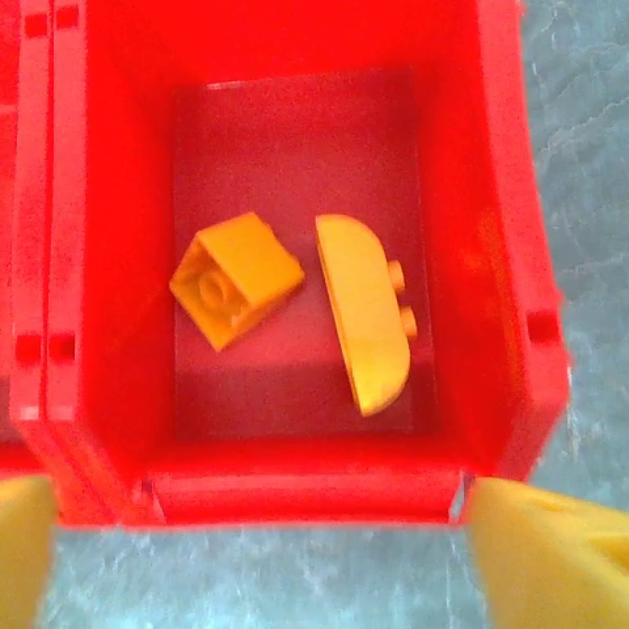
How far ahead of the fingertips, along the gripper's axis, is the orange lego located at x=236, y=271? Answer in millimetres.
91 mm
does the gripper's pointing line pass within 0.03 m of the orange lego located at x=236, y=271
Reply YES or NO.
YES
